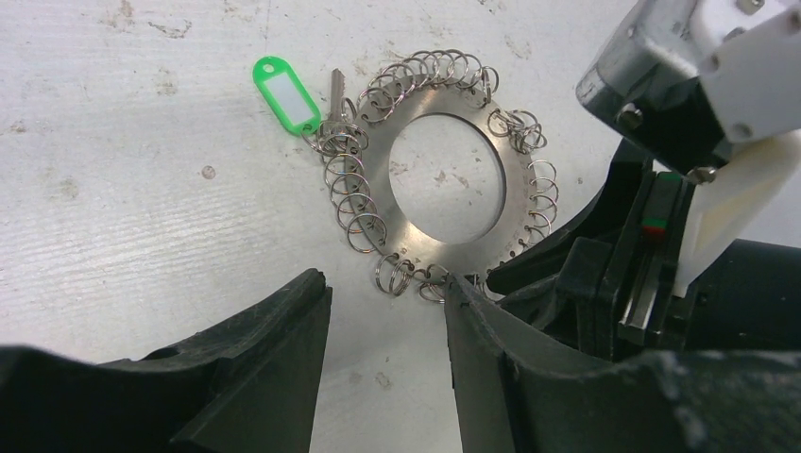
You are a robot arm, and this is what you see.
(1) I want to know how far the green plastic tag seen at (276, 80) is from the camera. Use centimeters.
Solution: The depth is 22.5 cm.
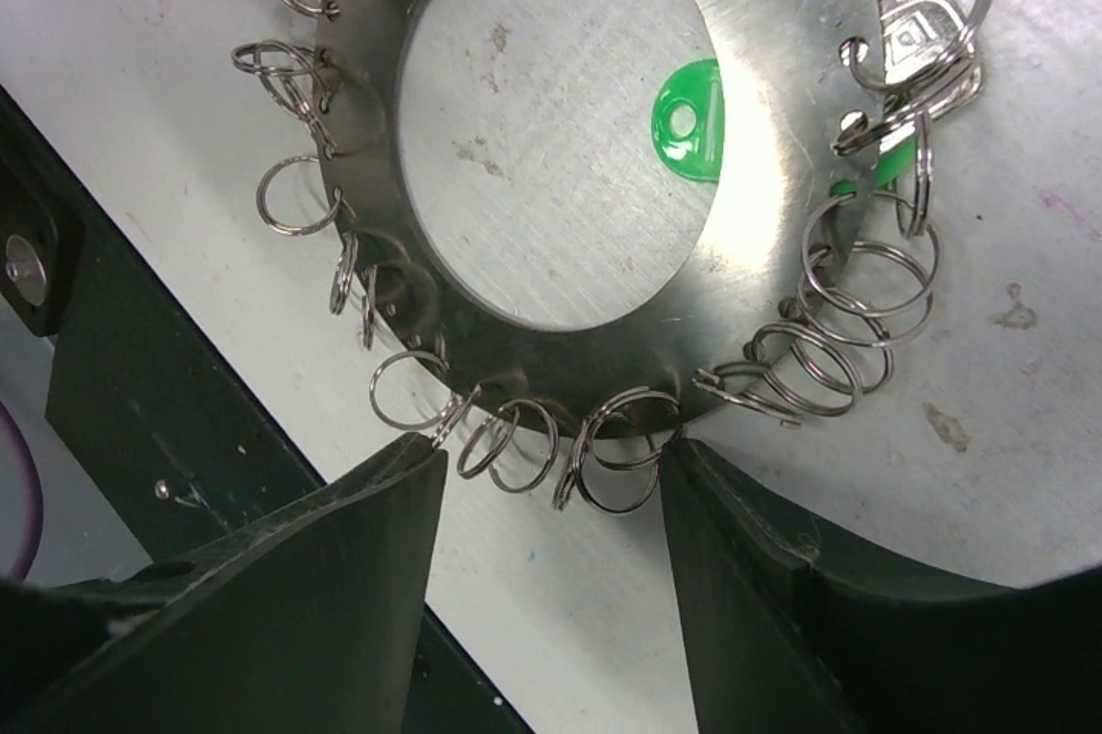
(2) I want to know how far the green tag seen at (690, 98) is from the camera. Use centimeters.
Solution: The depth is 12.8 cm.
